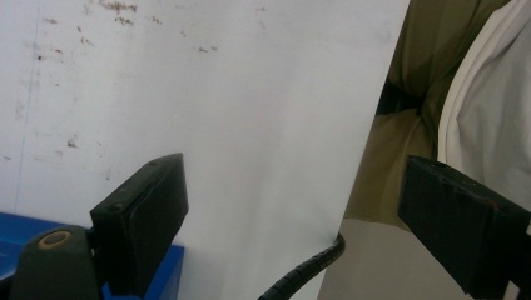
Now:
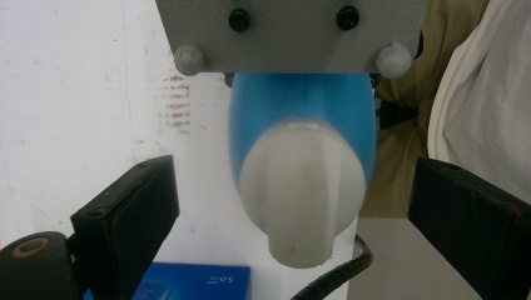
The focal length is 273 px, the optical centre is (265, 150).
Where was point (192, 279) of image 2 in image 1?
hidden
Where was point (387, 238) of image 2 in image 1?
[347, 260]
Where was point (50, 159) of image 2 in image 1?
out of view
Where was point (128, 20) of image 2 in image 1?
out of view
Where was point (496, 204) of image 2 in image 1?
on the gripper
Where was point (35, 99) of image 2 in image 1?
out of view
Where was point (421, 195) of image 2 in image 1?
on the gripper
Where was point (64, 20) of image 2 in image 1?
out of view
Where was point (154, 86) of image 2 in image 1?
out of view
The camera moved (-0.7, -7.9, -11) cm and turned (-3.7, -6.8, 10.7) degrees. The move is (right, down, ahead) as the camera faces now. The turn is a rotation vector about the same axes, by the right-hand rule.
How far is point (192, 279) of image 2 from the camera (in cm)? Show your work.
Match in image 1: hidden, so can't triangulate
Depth by eye ≈ 35.7 cm
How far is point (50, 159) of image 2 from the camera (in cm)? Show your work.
Match in image 1: out of view, so can't triangulate
Depth by eye ≈ 36.2 cm
